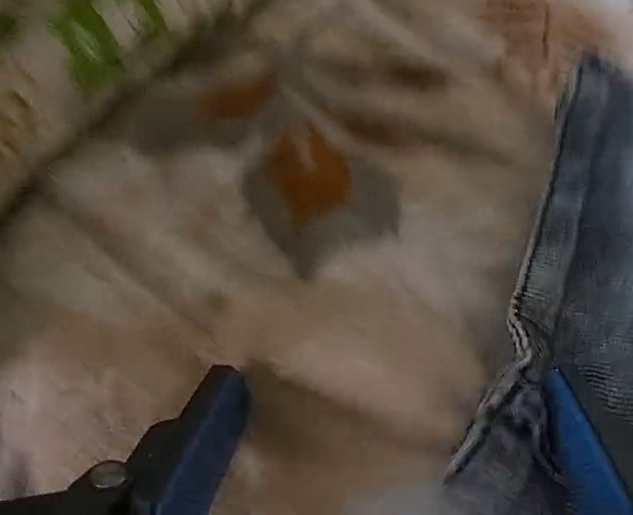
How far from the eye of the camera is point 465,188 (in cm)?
17.0

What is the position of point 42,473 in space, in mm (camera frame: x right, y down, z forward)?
(-69, 52, 104)

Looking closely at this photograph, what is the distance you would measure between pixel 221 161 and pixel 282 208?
0.03 meters

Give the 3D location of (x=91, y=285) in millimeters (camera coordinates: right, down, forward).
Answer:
(-62, 8, 130)

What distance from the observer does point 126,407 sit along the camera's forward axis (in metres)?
0.11

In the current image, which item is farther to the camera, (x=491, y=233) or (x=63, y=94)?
(x=491, y=233)

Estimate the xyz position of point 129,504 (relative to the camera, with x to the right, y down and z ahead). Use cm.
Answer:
(-3.2, 4.0, 7.2)

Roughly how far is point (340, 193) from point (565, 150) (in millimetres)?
75

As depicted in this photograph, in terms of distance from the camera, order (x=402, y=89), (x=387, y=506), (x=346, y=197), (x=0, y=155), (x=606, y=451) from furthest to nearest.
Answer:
(x=402, y=89), (x=346, y=197), (x=0, y=155), (x=387, y=506), (x=606, y=451)

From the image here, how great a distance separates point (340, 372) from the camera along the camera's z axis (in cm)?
11.8

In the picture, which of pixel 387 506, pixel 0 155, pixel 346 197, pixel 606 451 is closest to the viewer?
pixel 606 451

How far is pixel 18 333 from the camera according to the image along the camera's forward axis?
0.12 metres

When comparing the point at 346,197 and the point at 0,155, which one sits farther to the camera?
the point at 346,197

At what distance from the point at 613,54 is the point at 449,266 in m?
0.21

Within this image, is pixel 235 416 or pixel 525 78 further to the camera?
pixel 525 78

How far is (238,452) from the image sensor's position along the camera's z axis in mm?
109

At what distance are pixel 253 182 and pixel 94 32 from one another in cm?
7.1

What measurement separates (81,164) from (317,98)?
0.298 feet

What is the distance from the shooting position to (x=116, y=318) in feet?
0.41

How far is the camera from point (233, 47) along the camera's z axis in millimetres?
195

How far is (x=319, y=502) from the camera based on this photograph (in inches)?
4.02

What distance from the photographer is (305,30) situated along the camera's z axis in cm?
21.2

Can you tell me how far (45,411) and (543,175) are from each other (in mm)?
183
